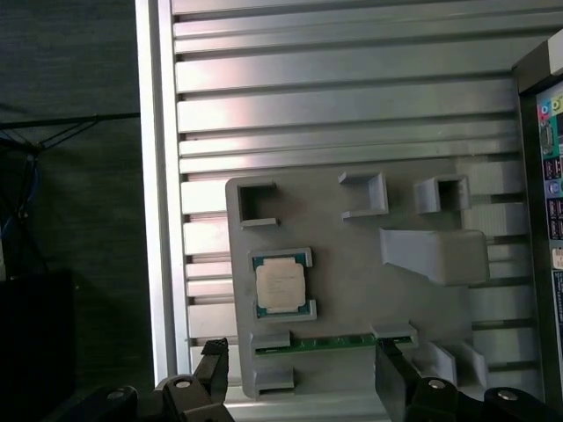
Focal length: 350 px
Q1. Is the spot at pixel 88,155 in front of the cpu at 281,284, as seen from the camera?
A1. no

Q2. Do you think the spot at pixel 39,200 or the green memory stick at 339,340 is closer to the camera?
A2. The green memory stick at 339,340, it seems.

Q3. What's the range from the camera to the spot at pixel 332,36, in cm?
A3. The depth is 33.9 centimetres.

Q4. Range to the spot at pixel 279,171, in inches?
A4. 13.3 inches, roughly.

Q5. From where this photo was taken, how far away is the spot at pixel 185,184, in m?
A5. The depth is 0.340 metres.

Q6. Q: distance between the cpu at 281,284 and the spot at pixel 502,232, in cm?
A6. Close to 21.5 centimetres.

